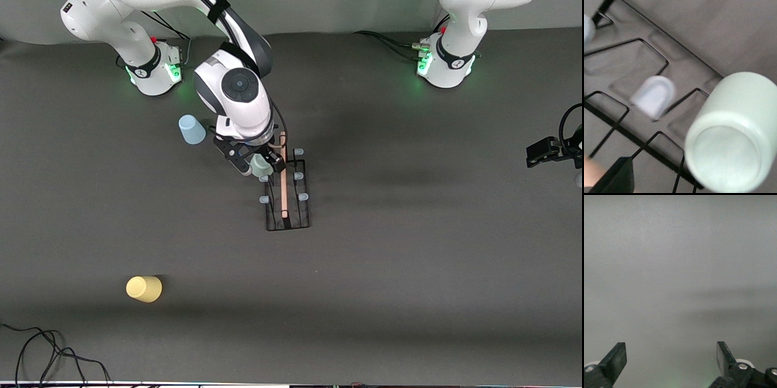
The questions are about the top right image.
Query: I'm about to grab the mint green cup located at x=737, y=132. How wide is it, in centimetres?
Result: 5.7 centimetres
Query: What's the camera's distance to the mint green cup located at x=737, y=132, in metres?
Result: Somewhere near 0.155 metres.
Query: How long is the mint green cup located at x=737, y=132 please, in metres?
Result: around 0.090 metres
